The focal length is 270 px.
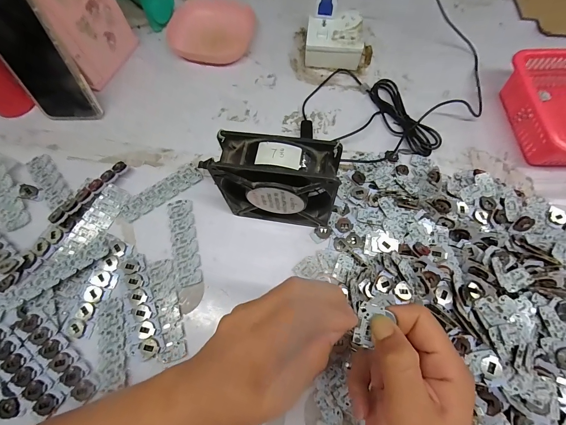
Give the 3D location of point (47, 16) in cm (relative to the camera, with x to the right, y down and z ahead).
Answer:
(-28.2, -23.5, 32.7)

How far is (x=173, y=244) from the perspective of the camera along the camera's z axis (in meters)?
0.331

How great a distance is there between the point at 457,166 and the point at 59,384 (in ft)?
1.732

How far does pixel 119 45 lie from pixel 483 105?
1.898 feet

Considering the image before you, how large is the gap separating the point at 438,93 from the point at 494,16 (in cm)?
22.3

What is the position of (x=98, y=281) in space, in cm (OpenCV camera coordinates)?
(-21.1, 7.9, 31.1)

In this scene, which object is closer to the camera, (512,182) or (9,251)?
(9,251)

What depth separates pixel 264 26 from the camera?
0.487 meters

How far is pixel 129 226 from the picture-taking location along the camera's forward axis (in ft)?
1.134

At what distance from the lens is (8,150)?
374mm

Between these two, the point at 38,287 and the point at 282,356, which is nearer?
the point at 282,356

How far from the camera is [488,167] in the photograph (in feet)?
1.239

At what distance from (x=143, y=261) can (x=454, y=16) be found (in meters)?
0.664

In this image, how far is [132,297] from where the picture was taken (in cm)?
30.1

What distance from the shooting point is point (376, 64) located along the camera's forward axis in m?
0.455

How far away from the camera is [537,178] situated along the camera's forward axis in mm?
368

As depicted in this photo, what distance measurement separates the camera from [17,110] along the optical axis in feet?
1.388

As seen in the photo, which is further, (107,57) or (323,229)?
(107,57)

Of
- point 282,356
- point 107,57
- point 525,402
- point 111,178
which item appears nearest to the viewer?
point 282,356

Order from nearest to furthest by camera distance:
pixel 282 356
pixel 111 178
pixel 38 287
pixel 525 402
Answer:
pixel 282 356, pixel 525 402, pixel 38 287, pixel 111 178

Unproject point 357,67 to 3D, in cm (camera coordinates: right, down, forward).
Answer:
(12.2, -23.7, 44.5)

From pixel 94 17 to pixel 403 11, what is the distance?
1.669 ft

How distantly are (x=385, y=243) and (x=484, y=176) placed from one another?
0.518 feet
